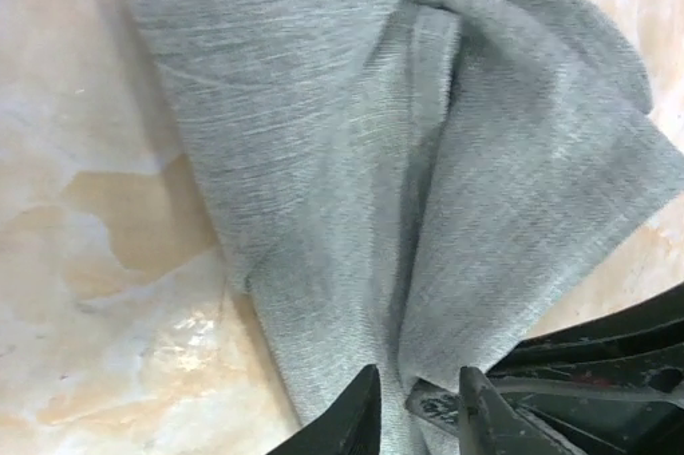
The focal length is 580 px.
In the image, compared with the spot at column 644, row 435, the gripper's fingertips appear higher.
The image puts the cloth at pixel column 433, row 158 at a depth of 7 inches.
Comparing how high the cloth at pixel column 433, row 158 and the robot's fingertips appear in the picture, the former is higher.
